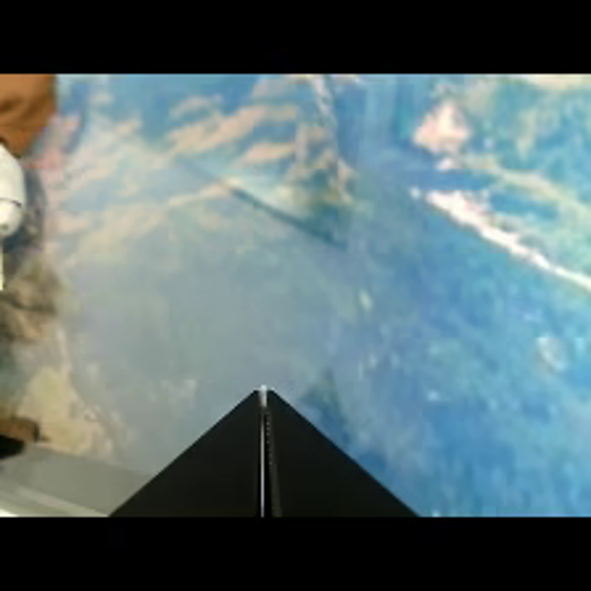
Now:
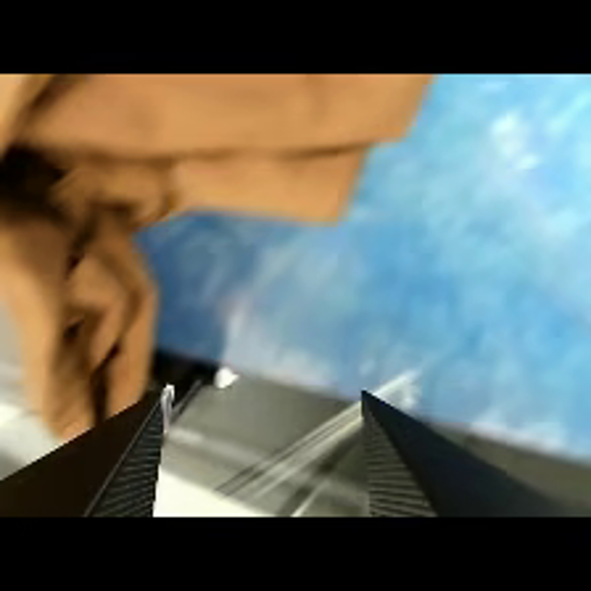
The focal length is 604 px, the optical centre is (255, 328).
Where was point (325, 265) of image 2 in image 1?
[411, 436]
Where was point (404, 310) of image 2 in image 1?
[480, 477]
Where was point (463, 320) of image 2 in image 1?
[531, 488]
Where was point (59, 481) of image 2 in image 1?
on the gripper
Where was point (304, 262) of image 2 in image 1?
[393, 433]
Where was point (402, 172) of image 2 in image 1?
[478, 367]
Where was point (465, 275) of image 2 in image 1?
[532, 450]
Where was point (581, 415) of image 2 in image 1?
out of view
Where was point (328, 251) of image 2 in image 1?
[414, 426]
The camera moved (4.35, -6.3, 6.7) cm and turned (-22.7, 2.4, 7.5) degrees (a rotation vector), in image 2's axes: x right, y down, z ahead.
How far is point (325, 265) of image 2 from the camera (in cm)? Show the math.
In image 1: (411, 436)
Lens distortion: small
Corrected for the turn = (411, 436) rotated by (22.7, -2.4, -7.5) degrees = (383, 174)
Shift in y = 174 - 265 = -91 px
Pixels from centre = 174 - 328 = -154 px
Depth = (focal length * move down - pixels from centre * move ahead) / shift = (604 * (-6.3) - (-154) * 6.7) / (-91) = (-3805.2 - (-1031.8)) / (-91) = -2773.4 / (-91) = 30.5 cm
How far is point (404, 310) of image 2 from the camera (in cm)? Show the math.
In image 1: (480, 477)
Lens distortion: small
Corrected for the turn = (480, 477) rotated by (22.7, -2.4, -7.5) degrees = (451, 206)
Shift in y = 206 - 310 = -104 px
Pixels from centre = 206 - 328 = -122 px
Depth = (focal length * move down - pixels from centre * move ahead) / shift = (604 * (-6.3) - (-122) * 6.7) / (-104) = (-3805.2 - (-817.4)) / (-104) = -2987.8 / (-104) = 28.7 cm
